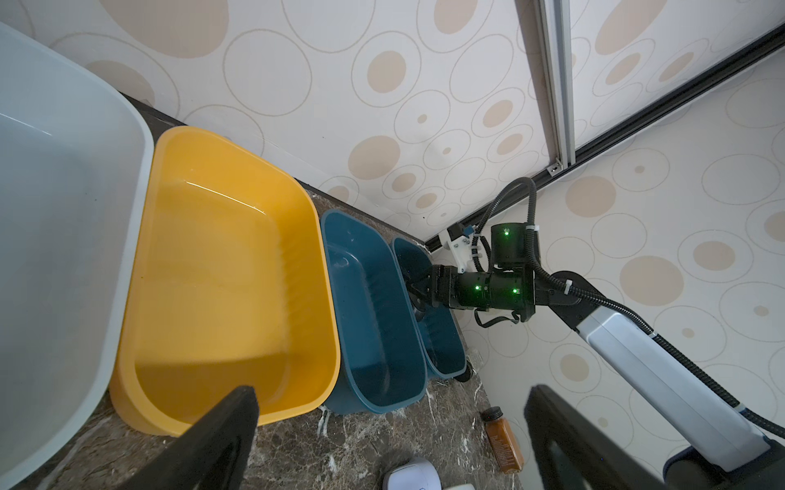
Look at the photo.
### how should u move the fingers to reach the white tub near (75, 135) (side, height, depth)
Answer in centimeters. Answer in a sentence.
The move that takes the tool tip to the white tub, in its own frame, is 24.1cm left, 6.4cm up and 16.1cm forward.

### In which lateral direction, left or right, does the yellow box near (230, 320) sit relative to the gripper? Answer in a sentence.
To grasp the yellow box, the jaws have to slide left.

### Report the distance the yellow box lies ahead of the fingertips along the gripper's heading. Answer in centimeters. Answer in a sentence.
The approach depth from the fingertips to the yellow box is about 14.0cm.

